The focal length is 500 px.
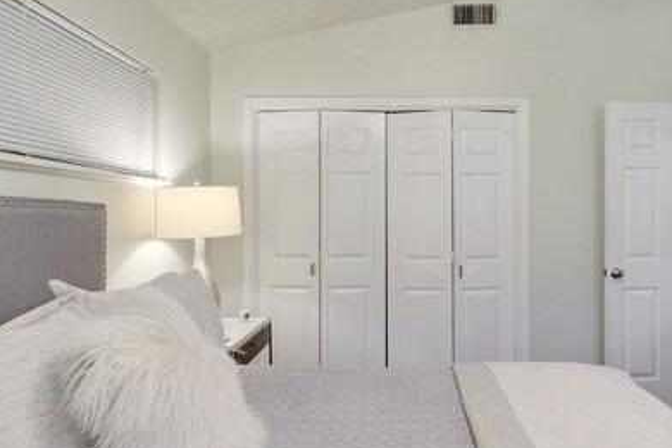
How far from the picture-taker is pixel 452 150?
3.34 m

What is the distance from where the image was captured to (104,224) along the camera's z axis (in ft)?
7.02

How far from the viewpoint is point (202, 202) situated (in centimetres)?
258

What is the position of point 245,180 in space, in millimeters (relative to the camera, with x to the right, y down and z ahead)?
(-594, -298, 3546)

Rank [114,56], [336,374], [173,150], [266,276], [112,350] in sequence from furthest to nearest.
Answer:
1. [266,276]
2. [173,150]
3. [114,56]
4. [336,374]
5. [112,350]

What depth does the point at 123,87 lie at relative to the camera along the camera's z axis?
2446 mm

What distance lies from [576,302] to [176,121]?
276 centimetres

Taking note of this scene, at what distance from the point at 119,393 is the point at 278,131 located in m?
2.68

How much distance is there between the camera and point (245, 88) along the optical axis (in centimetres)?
353

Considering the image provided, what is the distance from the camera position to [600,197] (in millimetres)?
3195

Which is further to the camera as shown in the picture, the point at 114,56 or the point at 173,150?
the point at 173,150

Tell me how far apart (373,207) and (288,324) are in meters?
0.99

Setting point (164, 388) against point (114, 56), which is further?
point (114, 56)

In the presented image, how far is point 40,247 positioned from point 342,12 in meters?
2.29

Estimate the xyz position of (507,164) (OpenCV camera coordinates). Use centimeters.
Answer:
(117, -40, 331)

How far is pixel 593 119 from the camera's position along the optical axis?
10.5 ft

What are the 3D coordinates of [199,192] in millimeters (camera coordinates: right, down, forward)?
(-658, -156, 2597)

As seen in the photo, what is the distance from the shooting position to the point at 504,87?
3286 mm

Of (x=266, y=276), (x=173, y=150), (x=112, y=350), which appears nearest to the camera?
(x=112, y=350)

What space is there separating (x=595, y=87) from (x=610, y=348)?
1.74m

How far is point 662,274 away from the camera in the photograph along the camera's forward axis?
300cm

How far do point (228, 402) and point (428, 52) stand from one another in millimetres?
2787

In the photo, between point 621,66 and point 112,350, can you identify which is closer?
point 112,350
